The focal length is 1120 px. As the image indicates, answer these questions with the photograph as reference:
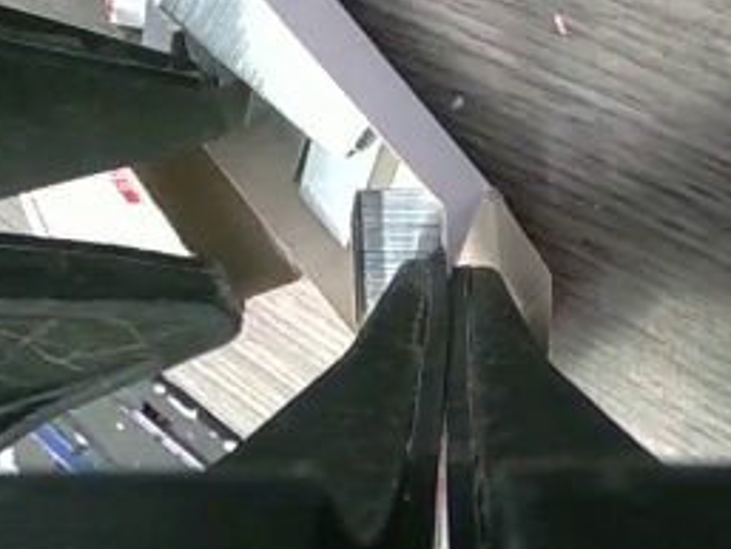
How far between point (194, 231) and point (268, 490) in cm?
15.4

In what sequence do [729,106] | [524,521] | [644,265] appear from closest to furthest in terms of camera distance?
[524,521] → [729,106] → [644,265]

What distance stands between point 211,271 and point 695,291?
0.06m

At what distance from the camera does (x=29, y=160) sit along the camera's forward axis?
0.570ft

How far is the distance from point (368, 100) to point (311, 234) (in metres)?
0.04

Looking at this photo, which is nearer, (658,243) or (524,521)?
(524,521)

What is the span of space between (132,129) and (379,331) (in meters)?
0.07

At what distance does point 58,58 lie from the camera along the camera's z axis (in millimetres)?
156

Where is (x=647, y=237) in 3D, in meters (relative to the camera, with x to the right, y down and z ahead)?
(0.035, -0.005, 0.137)

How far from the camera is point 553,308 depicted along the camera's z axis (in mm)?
156

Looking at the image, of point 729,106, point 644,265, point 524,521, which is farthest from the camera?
point 644,265

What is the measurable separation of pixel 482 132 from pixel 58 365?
0.204 ft

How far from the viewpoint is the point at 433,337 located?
11.3cm

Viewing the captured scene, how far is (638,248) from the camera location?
13.9 cm

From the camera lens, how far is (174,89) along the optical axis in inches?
6.55

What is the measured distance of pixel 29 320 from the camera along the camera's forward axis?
137 mm

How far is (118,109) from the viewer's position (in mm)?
167

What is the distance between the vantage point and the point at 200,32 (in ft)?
0.54

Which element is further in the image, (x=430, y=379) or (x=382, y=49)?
(x=382, y=49)

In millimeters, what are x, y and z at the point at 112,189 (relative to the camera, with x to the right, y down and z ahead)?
(-44, -15, 200)

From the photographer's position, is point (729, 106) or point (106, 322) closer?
point (729, 106)

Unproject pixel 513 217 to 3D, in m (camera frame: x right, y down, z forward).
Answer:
(0.021, -0.008, 0.153)

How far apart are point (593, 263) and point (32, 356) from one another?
0.07 metres
